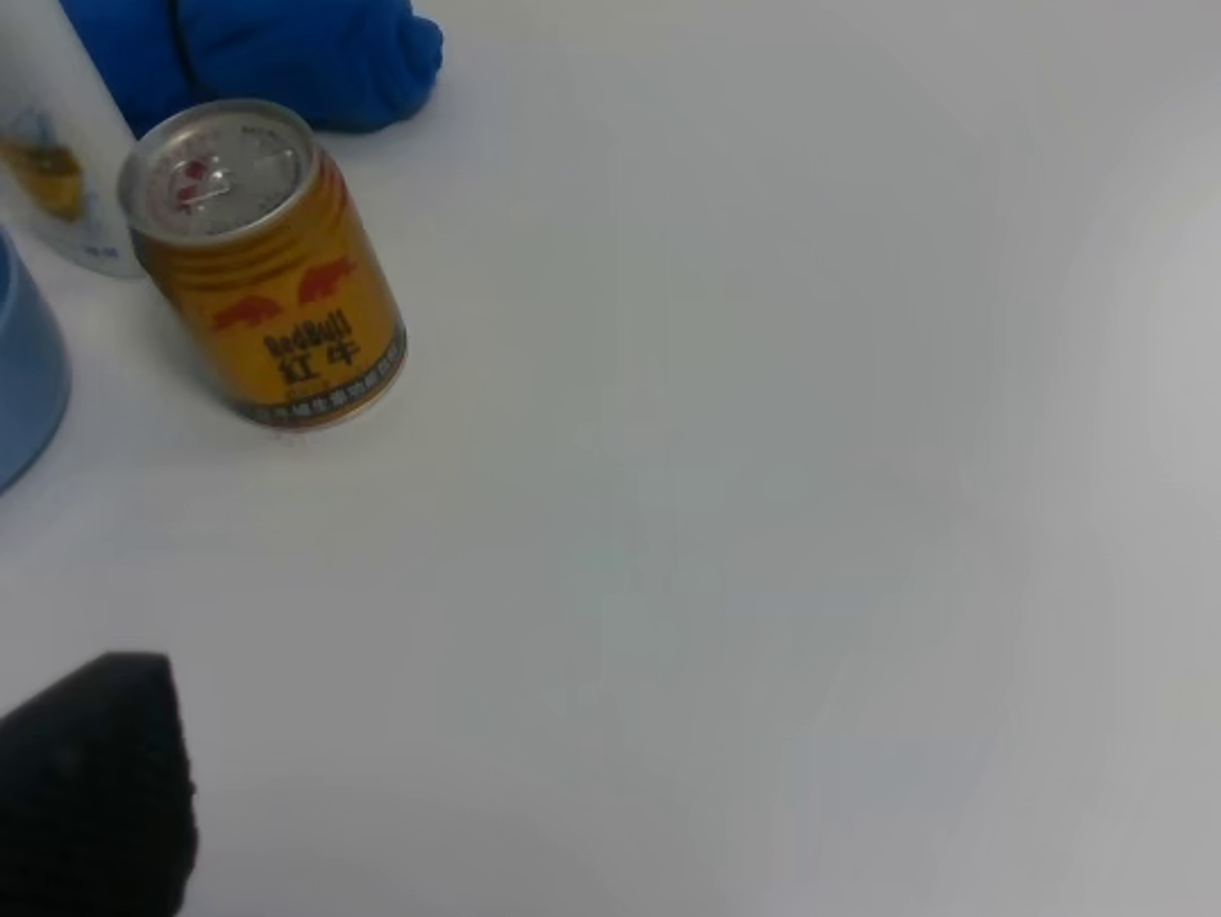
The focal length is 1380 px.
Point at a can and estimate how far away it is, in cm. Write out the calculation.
Position in the image: (266, 264)
Opposite edges: (186, 110), (340, 416)
Size in the image = sqrt((340 - 186)^2 + (416 - 110)^2) = 343 px
Physical size ≈ 10.8 cm
Depth = focal length * physical size / size in the image = 1380 * 10.8 / 343 = 43.5 cm
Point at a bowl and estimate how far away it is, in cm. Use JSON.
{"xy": [23, 377], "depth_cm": 45.1}
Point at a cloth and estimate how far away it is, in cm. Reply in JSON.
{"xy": [262, 35], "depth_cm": 51.5}
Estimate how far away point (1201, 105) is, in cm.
55.7
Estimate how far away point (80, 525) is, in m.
0.450
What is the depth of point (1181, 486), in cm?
44.6
